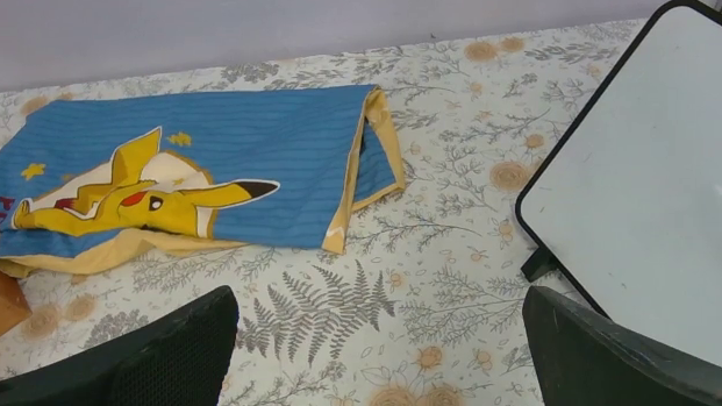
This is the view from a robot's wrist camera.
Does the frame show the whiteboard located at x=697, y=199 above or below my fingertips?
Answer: above
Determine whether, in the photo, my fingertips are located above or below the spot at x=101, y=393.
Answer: above
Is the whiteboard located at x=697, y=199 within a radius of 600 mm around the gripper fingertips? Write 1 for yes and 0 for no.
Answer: 1
